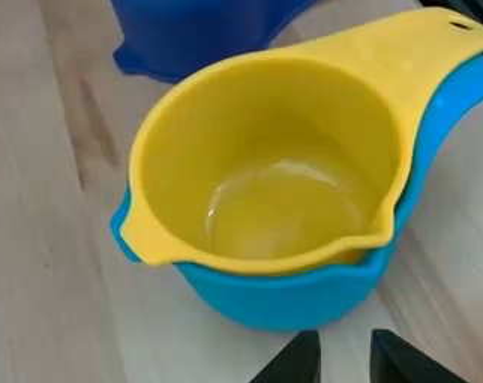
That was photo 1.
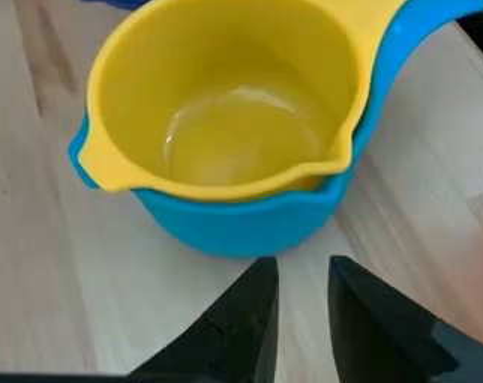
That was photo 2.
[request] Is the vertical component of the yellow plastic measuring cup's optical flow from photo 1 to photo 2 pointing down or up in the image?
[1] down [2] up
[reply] [2] up
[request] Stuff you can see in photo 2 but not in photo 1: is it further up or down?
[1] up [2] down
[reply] [2] down
